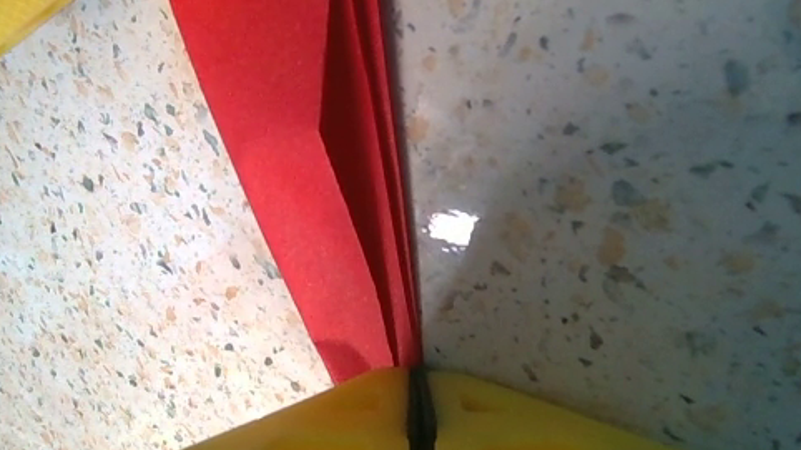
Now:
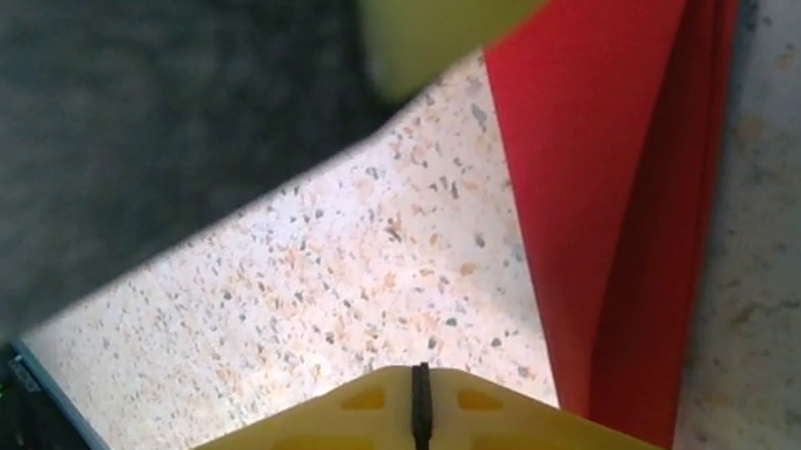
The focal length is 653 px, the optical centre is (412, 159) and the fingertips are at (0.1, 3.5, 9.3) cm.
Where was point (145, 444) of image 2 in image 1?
out of view
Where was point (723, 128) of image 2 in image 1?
[398, 130]
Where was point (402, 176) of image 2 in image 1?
[161, 208]
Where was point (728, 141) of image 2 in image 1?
[405, 143]
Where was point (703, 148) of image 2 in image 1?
[384, 151]
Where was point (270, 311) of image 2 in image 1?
[76, 362]
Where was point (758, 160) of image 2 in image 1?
[430, 156]
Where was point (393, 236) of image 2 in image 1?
[164, 269]
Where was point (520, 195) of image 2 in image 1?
[259, 213]
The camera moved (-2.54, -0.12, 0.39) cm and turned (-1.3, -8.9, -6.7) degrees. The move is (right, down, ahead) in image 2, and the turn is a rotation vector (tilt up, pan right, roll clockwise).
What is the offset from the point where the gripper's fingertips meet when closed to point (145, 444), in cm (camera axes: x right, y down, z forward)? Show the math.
Same point in image 1: out of view, so can't triangulate
Depth ~ 27.0 cm
Right of the camera ~ -11.2 cm
Down from the camera ~ 11.9 cm
Offset = (right, down, depth) - fingertips = (-11.2, 11.9, 27.0) - (0.1, 3.5, 9.3) = (-11.3, 8.4, 17.7) cm
Between the fingers? no
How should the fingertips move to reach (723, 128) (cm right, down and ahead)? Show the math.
Same point in image 1: (398, 130)
Lens distortion: small
Corrected for the turn = (398, 130) rotated by (1.3, 8.9, 6.7) degrees = (504, 119)
Shift in x = 504 - 723 = -219 px
Pixels from centre = 504 - 412 = 92 px
Depth = (focal length * move right - pixels from centre * move ahead) / shift = (653 * (-2.54) - 92 * 0.39) / (-219) = (-1658.62 - 35.88) / (-219) = -1694.5 / (-219) = 7.7 cm
Right of the camera = (x - centre x) * depth / focal length = (723 - 412) * 7.7 / 653 = 3.7 cm
Down from the camera = (y - centre y) * depth / focal length = (128 - 159) * 7.7 / 653 = -0.4 cm
Offset = (right, down, depth) - fingertips = (3.7, -0.4, 7.7) - (0.1, 3.5, 9.3) = (3.6, -3.9, -1.6) cm
Between the fingers? no
